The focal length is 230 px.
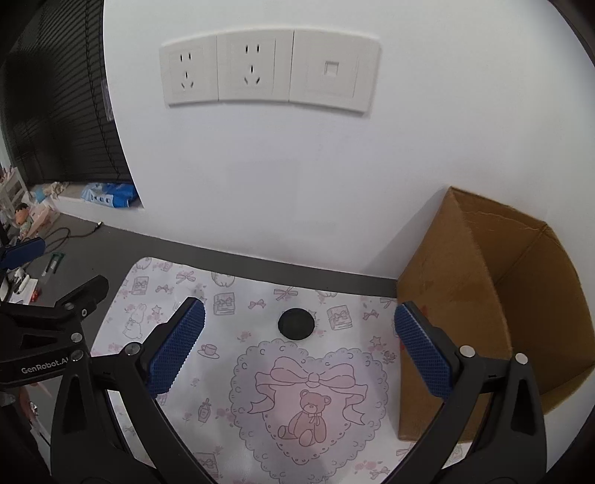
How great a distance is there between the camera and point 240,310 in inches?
13.66

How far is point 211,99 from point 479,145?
0.328 meters

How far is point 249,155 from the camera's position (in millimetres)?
275

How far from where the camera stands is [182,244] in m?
0.433

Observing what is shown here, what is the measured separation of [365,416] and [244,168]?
383 millimetres

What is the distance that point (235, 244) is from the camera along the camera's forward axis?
40.9 centimetres

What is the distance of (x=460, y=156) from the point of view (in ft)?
0.719

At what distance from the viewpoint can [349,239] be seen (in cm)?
35.4

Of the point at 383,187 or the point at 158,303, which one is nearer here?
the point at 383,187

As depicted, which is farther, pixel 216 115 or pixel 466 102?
pixel 216 115

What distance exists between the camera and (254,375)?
0.275 meters

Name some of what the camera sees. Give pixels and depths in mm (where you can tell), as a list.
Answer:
- black round puck [296,323]: 326 mm
- open cardboard box [495,309]
- patterned mat [231,372]: 275 mm

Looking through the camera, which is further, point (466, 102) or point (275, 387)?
point (275, 387)

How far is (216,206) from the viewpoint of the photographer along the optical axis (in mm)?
347

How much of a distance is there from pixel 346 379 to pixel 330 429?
0.079 meters

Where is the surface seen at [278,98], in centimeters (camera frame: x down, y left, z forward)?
(-14.7, 2.2, 21.4)

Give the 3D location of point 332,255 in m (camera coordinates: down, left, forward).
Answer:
(0.034, -0.057, 0.387)

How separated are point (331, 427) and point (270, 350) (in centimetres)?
14.6
